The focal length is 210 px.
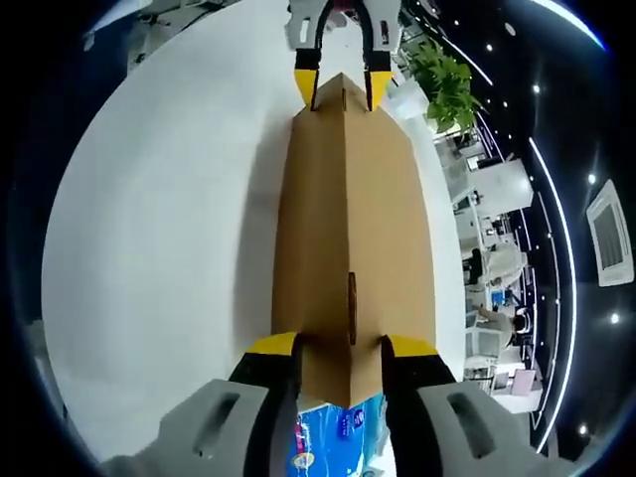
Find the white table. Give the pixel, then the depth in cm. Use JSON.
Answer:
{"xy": [159, 229], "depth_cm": 12.1}

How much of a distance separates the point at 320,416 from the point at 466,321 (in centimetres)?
261.1

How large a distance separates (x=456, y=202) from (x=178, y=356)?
1231mm

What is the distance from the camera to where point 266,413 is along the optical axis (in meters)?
0.047

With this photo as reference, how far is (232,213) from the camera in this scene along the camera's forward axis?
17.1cm

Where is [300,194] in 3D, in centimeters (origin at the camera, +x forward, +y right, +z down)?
(17.1, -2.6, -4.0)

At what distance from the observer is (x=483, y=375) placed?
206.8 centimetres

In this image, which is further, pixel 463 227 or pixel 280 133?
pixel 463 227

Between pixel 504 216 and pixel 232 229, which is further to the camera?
pixel 504 216

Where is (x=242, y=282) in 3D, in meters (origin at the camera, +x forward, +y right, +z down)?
(0.166, -0.076, 0.034)

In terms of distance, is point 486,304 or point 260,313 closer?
point 260,313

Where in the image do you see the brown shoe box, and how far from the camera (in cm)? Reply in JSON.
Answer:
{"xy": [348, 209], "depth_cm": 12.5}

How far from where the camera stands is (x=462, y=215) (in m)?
2.792

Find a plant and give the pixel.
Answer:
(442, 75)

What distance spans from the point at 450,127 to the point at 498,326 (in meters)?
2.269

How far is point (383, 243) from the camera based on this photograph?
0.476 ft

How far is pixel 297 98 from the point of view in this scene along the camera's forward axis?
258 millimetres

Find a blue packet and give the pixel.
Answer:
(338, 432)

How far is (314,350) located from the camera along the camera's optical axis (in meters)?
0.120

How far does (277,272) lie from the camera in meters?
0.176

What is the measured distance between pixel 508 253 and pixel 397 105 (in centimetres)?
232.8
